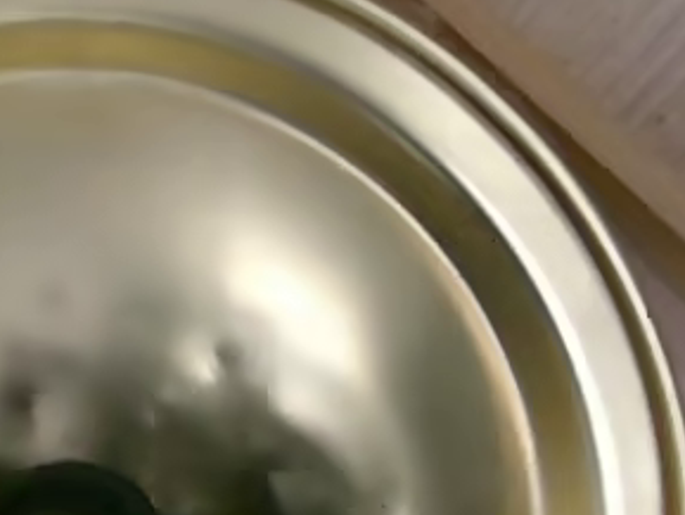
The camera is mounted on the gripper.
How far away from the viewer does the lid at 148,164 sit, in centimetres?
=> 12.8
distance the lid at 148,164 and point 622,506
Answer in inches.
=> 3.1
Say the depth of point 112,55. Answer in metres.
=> 0.124
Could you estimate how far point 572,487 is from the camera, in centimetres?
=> 13.2
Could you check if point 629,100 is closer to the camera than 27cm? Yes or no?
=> Yes.
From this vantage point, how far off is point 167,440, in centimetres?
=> 13.2
